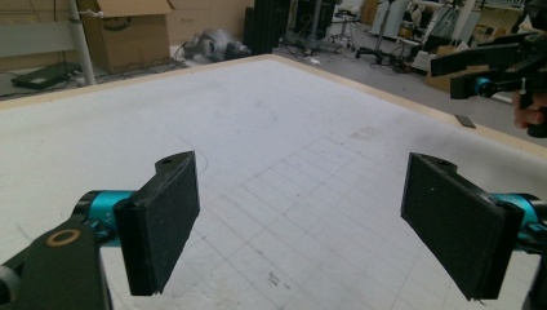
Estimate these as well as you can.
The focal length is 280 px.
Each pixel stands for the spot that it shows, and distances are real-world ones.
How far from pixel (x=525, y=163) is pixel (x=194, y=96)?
437 millimetres.
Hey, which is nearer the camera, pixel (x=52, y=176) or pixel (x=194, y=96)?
Pixel (x=52, y=176).
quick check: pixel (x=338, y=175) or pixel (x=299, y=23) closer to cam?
Pixel (x=338, y=175).
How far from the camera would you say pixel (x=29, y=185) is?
217 millimetres.
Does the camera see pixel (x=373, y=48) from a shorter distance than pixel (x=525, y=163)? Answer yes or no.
No.
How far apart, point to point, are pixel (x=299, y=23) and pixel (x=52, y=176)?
3910 millimetres.
